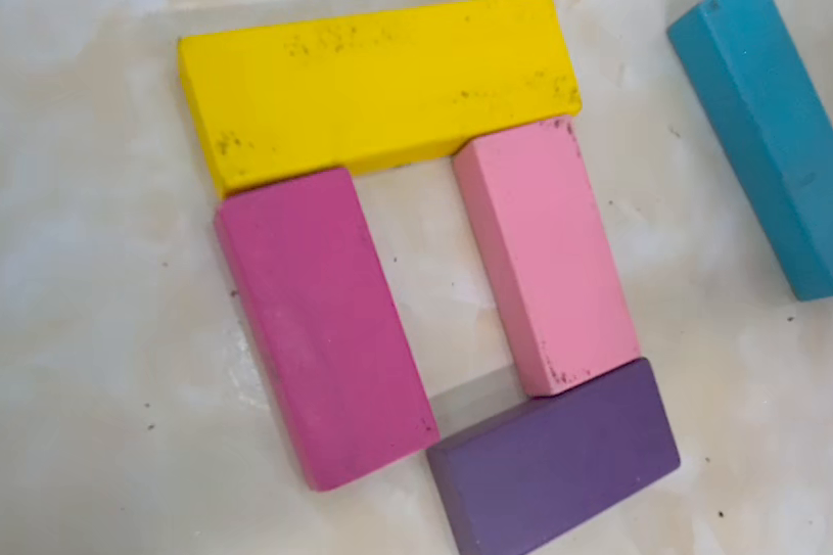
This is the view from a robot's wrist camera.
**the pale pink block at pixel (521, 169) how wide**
Around 3.1 cm across.

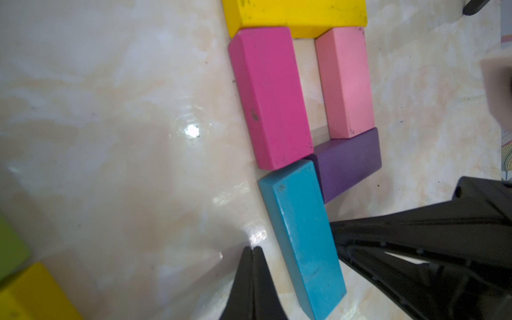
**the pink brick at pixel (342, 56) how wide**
Around 3.1 cm across.

